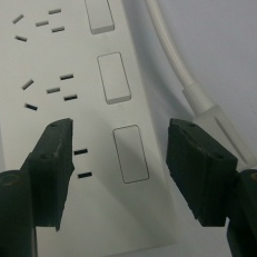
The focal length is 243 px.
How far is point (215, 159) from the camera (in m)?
0.070
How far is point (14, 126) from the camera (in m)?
0.137
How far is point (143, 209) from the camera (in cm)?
12.4
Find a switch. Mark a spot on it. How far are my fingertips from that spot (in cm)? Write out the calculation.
Where the fingertips would meet: pixel (117, 137), depth ~ 11.2 cm
Switch: pixel (130, 154), depth ~ 12.9 cm
Forward = object depth - fingertip depth = 12.9 - 11.2 = 1.7 cm
Right of the fingertips ~ 0.8 cm
Down from the fingertips ~ 1.0 cm
Straight-line distance = sqrt(forward**2 + right**2 + down**2) = sqrt(1.7**2 + 0.8**2 + 1.0**2) = 2.1 cm
